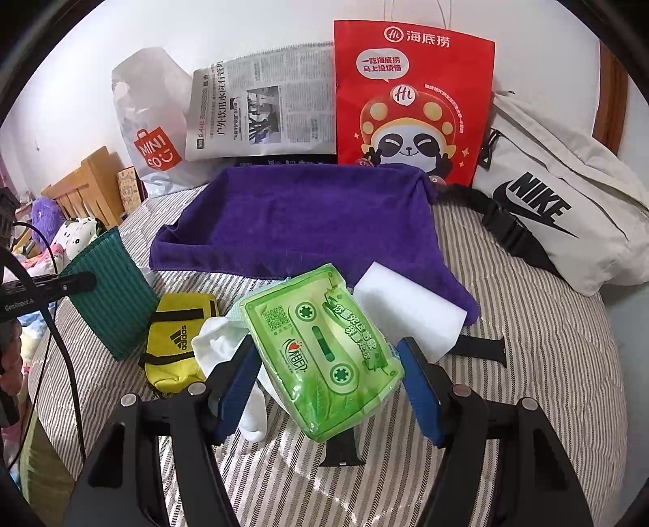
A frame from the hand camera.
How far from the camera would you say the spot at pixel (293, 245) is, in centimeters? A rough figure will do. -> 29 centimeters
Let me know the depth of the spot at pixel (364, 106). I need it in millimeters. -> 306 millimeters
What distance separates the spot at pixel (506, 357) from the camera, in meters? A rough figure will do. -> 0.18 meters
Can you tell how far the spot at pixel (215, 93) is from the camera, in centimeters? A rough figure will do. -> 32 centimeters
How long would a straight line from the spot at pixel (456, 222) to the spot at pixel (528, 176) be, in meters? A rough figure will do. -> 0.14 meters
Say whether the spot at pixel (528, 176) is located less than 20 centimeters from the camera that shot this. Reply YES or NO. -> NO
